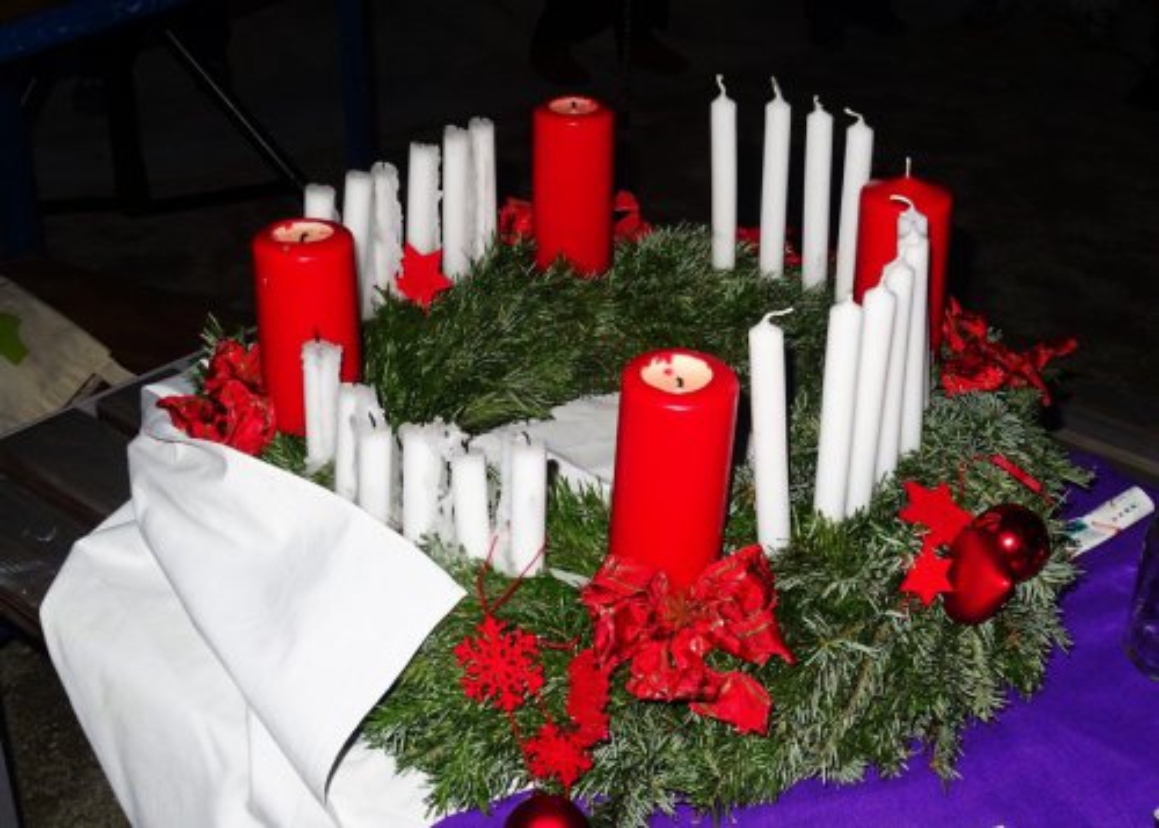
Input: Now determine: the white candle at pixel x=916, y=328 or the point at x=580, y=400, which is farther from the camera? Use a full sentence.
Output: Of the two, the white candle at pixel x=916, y=328 and the point at x=580, y=400, the farther is the point at x=580, y=400.
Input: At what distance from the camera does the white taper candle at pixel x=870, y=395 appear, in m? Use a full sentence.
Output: As far as I can tell, the white taper candle at pixel x=870, y=395 is 1.4 m from the camera.
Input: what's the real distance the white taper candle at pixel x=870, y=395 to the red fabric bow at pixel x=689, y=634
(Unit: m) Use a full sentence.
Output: The vector from the white taper candle at pixel x=870, y=395 to the red fabric bow at pixel x=689, y=634 has a length of 0.2 m.
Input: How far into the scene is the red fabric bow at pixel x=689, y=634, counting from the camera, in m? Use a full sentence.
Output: The red fabric bow at pixel x=689, y=634 appears at a camera distance of 1.4 m.
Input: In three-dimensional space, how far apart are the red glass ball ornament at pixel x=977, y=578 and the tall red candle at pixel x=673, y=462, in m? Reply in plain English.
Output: Straight-line distance, the red glass ball ornament at pixel x=977, y=578 to the tall red candle at pixel x=673, y=462: 0.2 m.
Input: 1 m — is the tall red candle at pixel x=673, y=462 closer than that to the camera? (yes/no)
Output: No.
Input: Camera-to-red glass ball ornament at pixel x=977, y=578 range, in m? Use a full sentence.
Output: The red glass ball ornament at pixel x=977, y=578 has a depth from the camera of 1.4 m.
